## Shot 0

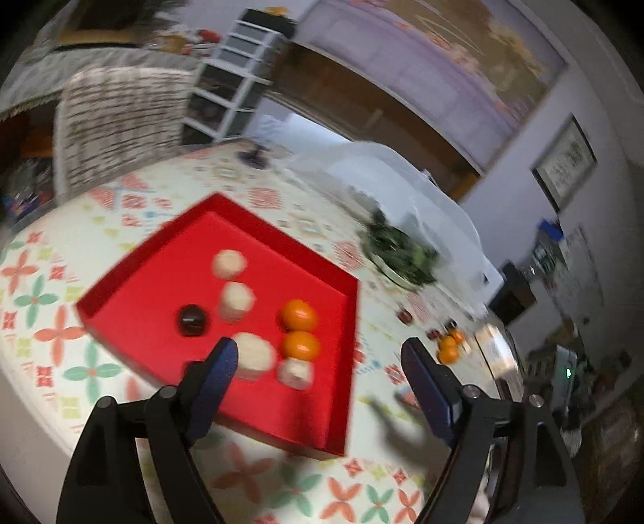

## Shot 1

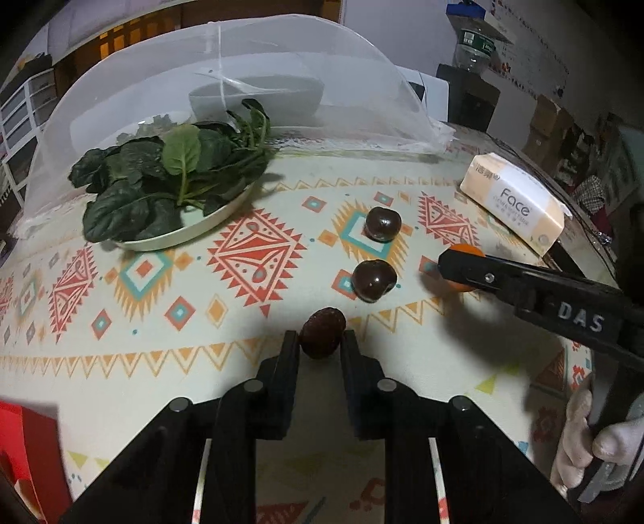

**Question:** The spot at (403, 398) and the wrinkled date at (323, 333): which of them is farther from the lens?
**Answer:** wrinkled date at (323, 333)

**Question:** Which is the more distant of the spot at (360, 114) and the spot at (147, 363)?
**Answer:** spot at (360, 114)

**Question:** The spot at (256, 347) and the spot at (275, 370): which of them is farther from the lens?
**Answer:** spot at (256, 347)

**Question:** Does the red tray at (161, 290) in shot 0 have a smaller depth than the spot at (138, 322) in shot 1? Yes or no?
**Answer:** no

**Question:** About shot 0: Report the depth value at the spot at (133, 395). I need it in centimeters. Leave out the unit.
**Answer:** 12.6

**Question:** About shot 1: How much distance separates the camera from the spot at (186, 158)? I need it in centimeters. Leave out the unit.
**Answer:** 15.5

